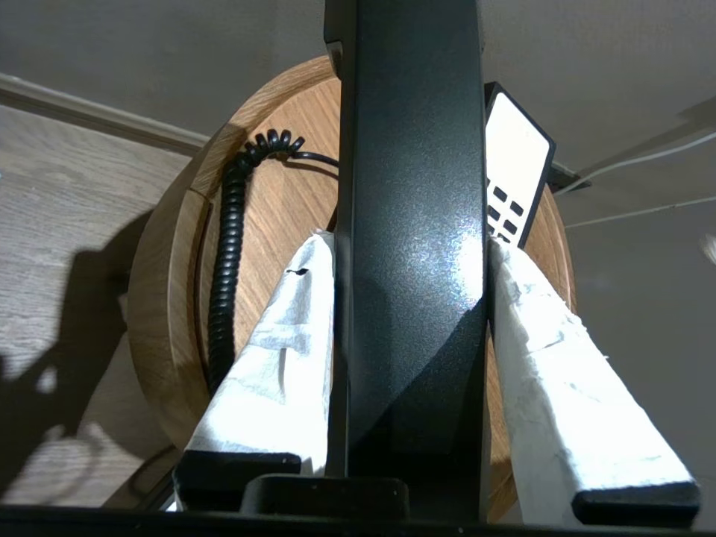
how far is it the surface at <5, 439> to the surface at <582, 75>
Round it.

90 cm

how far is it the surface at <33, 57> to the surface at <551, 233>
Round it.

63 cm

how far is it the surface at <121, 460> to the surface at <18, 382>
Round it.

19 cm

Depth of the surface at <18, 382> from the viewer? Round it.

70 cm

